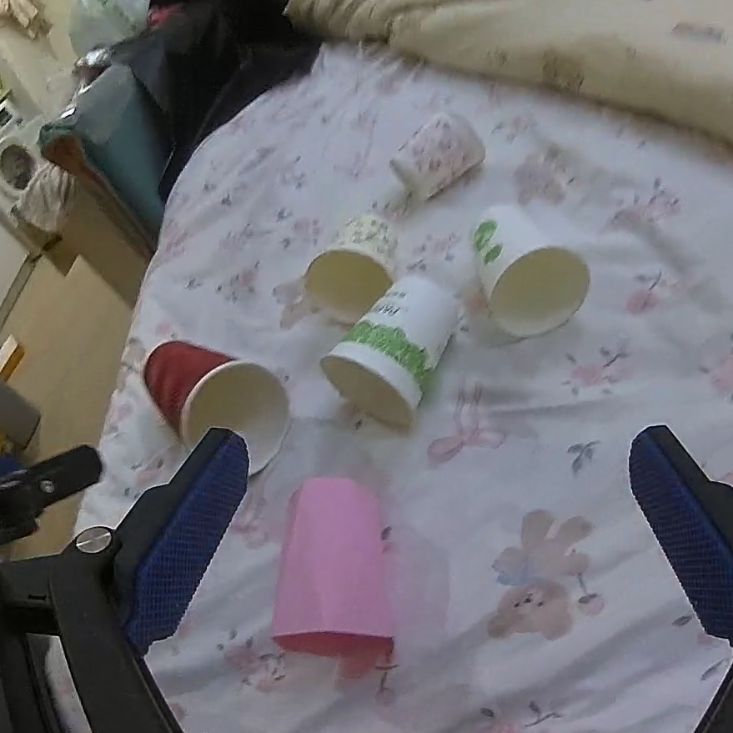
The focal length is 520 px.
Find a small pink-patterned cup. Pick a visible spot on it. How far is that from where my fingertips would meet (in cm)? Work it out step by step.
Where the fingertips would meet: pixel (442, 433), depth ≈ 12.9 cm
Small pink-patterned cup: pixel (442, 149), depth ≈ 45.7 cm
Ahead = object depth − fingertip depth = 45.7 − 12.9 = 32.8 cm
Right of the fingertips ≈ 0.3 cm
Down from the fingertips ≈ -16.6 cm
Total distance = √(ahead² + right² + down²) = √(32.8² + 0.3² + (-16.6)²) = 36.8 cm
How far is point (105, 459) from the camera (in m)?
0.367
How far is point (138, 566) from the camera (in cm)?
6.5
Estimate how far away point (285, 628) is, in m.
0.203
